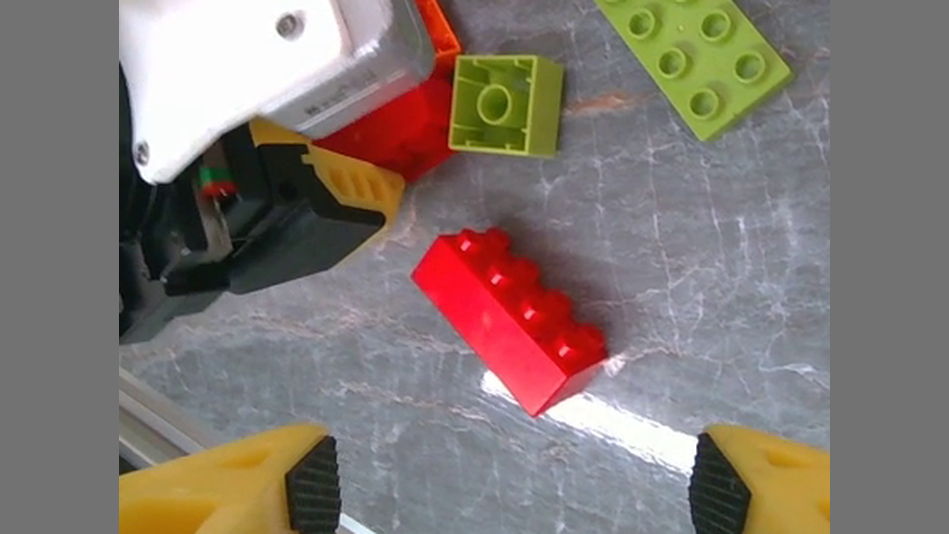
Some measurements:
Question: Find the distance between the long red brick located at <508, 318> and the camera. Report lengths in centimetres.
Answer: 20.7

